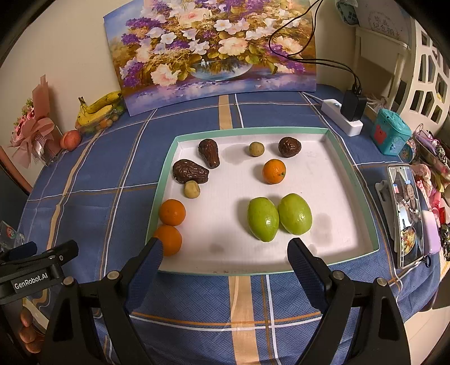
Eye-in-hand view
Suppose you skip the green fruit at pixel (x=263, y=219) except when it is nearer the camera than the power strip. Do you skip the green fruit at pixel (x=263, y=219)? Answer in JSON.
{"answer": "no"}

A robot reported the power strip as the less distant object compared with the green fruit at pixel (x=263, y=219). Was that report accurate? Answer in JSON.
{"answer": "no"}

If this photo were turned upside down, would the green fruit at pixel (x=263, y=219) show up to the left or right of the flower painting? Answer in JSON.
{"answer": "left"}

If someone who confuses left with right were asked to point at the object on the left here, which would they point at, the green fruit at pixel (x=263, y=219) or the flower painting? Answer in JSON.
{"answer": "the green fruit"}

